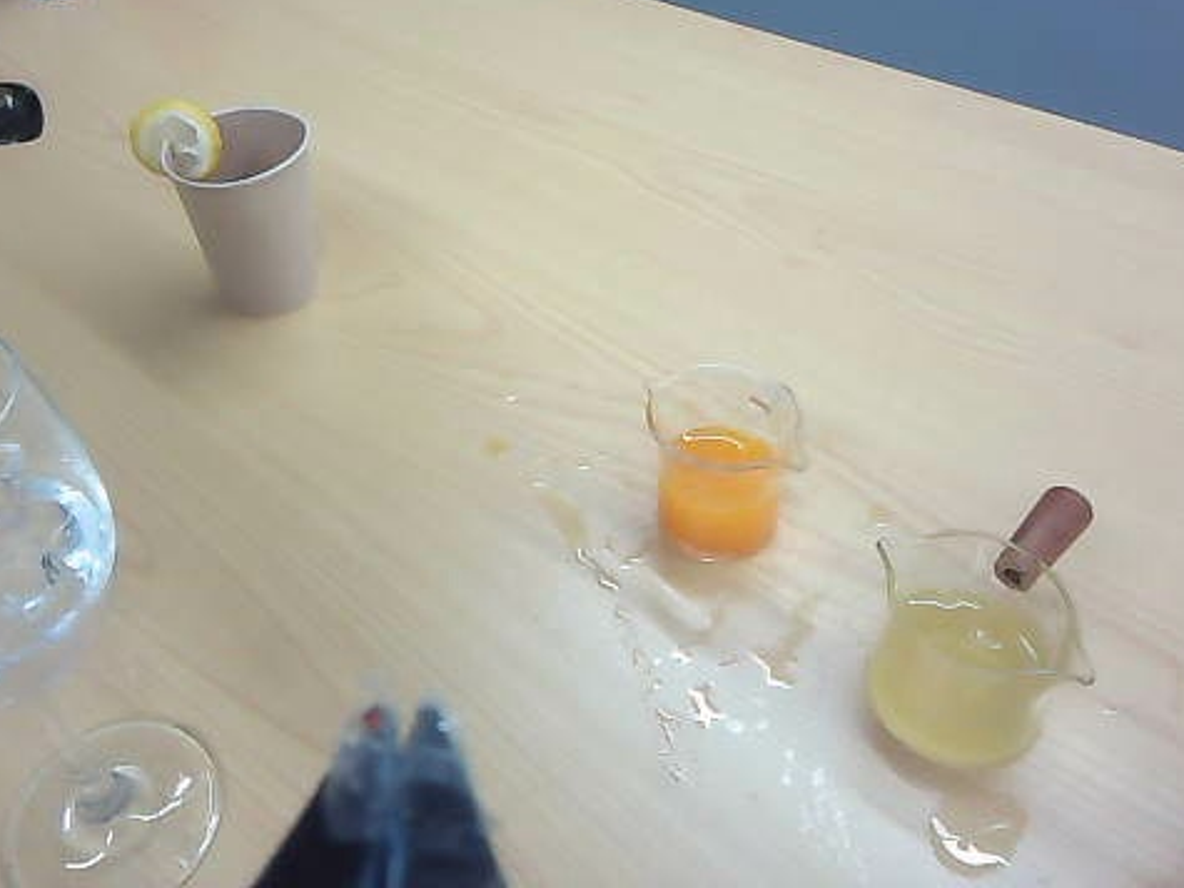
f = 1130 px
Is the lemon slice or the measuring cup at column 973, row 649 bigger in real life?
The measuring cup
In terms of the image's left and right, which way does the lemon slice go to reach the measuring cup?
Right
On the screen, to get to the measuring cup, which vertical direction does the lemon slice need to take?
Down
